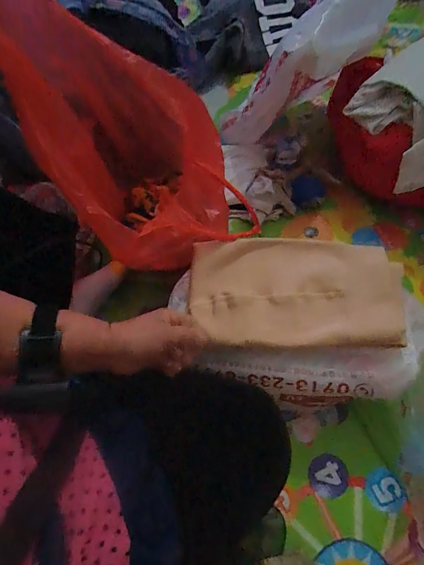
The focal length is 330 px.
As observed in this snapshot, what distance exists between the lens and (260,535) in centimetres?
39.8

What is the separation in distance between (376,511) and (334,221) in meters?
0.491

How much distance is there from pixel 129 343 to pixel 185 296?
148mm

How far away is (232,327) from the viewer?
1.419 ft

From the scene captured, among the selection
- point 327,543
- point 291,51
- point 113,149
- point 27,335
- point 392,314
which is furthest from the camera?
point 113,149

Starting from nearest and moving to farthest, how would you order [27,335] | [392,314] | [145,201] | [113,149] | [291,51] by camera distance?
[27,335]
[392,314]
[291,51]
[113,149]
[145,201]

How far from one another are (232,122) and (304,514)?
720 millimetres

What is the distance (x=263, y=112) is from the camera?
2.070 feet

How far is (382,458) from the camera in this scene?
1.572 feet

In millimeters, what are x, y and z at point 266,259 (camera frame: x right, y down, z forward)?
(77, -33, 459)

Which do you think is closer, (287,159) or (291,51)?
(291,51)

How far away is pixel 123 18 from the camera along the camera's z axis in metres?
0.560

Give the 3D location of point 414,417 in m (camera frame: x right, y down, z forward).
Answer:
(0.281, 0.187, 0.450)

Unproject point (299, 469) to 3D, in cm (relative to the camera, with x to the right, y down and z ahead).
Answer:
(13.2, 28.0, 48.8)

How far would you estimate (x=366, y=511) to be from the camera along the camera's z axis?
456 millimetres

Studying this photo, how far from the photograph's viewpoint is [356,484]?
0.471 meters

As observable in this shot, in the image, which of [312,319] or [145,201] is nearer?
[312,319]

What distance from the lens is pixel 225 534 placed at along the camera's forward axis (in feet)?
1.310

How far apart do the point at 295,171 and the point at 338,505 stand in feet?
1.923

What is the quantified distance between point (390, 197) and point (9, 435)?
2.191 feet

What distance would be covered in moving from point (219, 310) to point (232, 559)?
296 mm

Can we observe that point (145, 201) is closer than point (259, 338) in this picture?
No

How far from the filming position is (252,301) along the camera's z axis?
17.50 inches
